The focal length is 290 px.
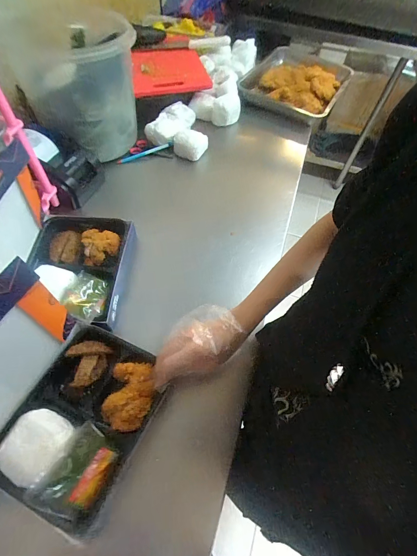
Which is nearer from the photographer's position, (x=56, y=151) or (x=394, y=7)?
(x=56, y=151)

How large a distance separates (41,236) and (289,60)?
1.028 metres

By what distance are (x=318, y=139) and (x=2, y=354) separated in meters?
1.899

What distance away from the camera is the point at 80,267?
20.53 inches

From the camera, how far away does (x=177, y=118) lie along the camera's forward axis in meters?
0.778

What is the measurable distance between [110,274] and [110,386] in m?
0.198

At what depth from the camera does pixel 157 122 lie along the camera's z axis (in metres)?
0.741

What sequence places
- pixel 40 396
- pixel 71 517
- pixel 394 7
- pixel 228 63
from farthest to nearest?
pixel 394 7 → pixel 228 63 → pixel 40 396 → pixel 71 517

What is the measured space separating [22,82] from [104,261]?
43.4 centimetres

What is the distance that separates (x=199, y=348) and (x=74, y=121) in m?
0.573

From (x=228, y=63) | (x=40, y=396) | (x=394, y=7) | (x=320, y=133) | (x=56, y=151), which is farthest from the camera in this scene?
(x=320, y=133)

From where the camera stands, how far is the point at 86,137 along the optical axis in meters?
0.674

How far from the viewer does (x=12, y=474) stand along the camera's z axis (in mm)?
349

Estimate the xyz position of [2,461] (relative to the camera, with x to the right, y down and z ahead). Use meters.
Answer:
(-0.248, 0.222, 0.353)

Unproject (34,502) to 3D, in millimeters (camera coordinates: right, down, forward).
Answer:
(-199, 256, 334)

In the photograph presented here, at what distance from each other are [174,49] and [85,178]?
56.7 cm

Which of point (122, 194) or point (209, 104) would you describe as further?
point (209, 104)

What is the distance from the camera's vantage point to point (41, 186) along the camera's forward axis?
0.559 metres

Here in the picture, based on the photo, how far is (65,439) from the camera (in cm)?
37.4

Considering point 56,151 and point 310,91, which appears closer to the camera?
point 56,151

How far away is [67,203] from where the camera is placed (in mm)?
618

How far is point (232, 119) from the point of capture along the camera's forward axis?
33.17 inches

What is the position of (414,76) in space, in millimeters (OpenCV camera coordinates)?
(1000, -979, 1423)
